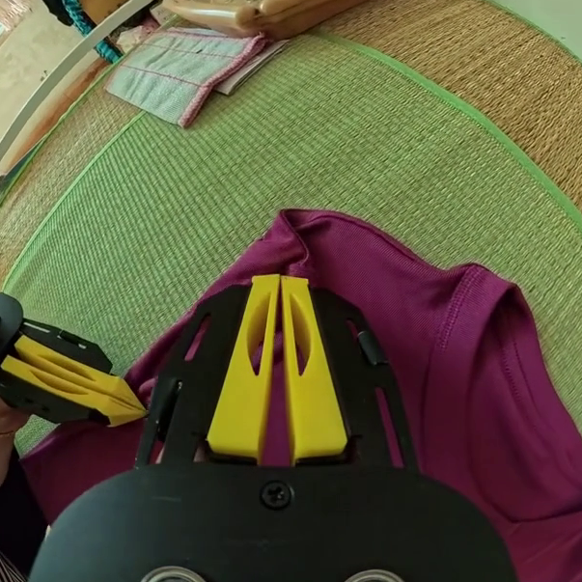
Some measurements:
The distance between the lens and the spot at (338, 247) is 18.8 cm.
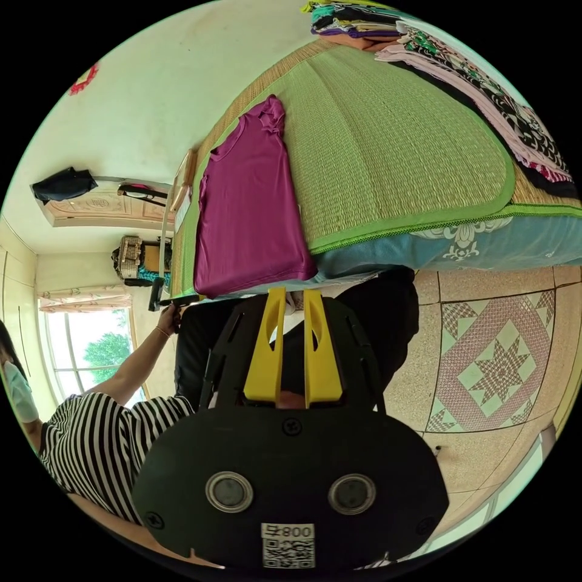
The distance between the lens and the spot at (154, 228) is 170.5 cm.
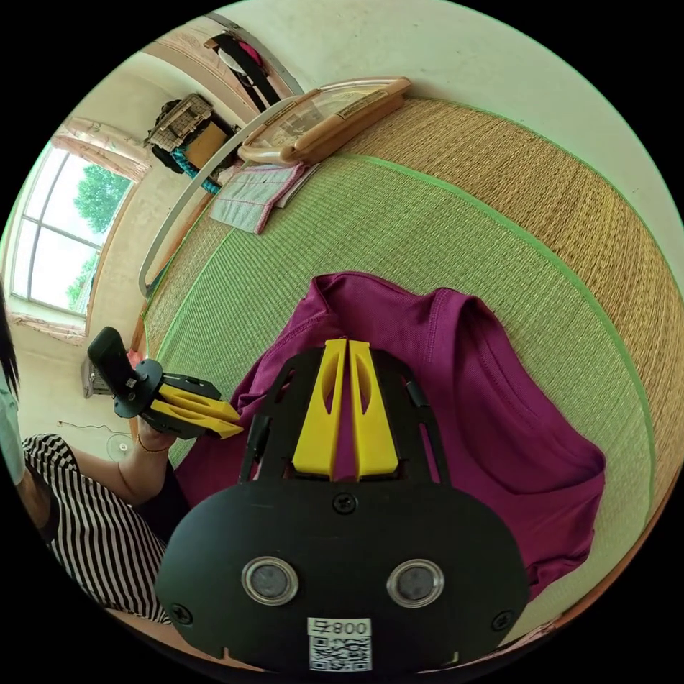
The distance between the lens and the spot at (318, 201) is 27.0 cm.
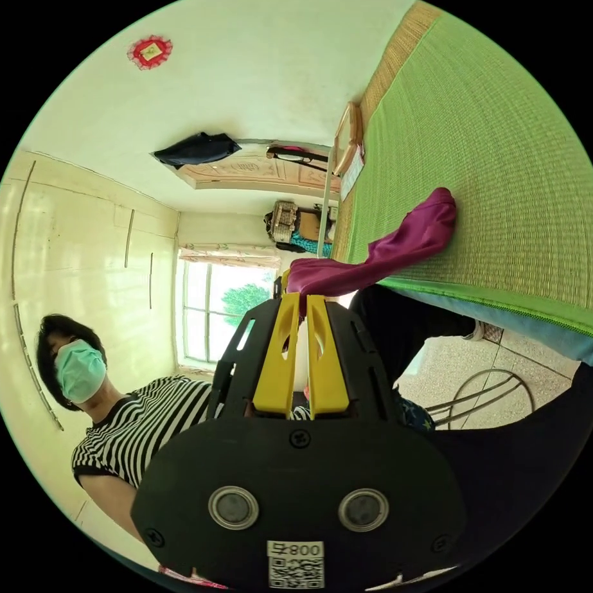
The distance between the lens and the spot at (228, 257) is 313.1 cm.
